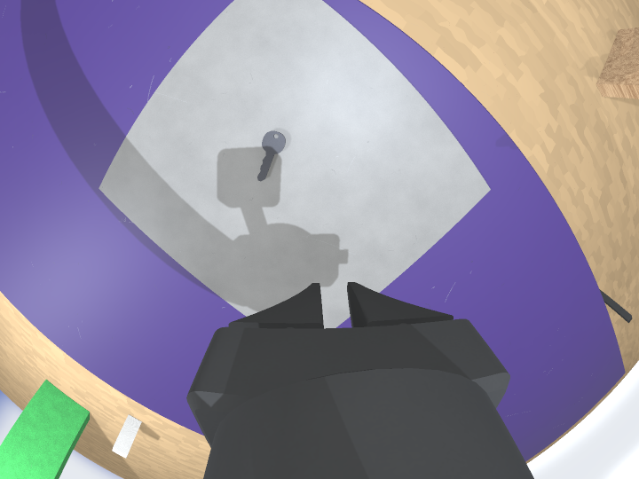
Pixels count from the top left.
Is the key at (271, 150) more than 20 inches from where the picture was taken?
[1] No
[2] Yes
-> 1
What distance is the spot at pixel (38, 343) from the camera at?
[1] 21.9 inches
[2] 46.1 inches
[3] 10.4 inches
[4] 4.9 inches
-> 2
How far from the camera would you say the spot at pixel (483, 255) is?
[1] 10.7 inches
[2] 20.5 inches
-> 1
Okay, the spot at pixel (177, 279) versus the spot at pixel (112, 117): which one's closer to the camera?
[1] the spot at pixel (112, 117)
[2] the spot at pixel (177, 279)
-> 1
Estimate the real-world distance between the spot at pixel (483, 255) and the key at (271, 150).
[1] 9.4 inches
[2] 4.4 inches
-> 1
Let me know the depth of the spot at pixel (590, 121).
[1] 19.4 inches
[2] 29.9 inches
-> 2
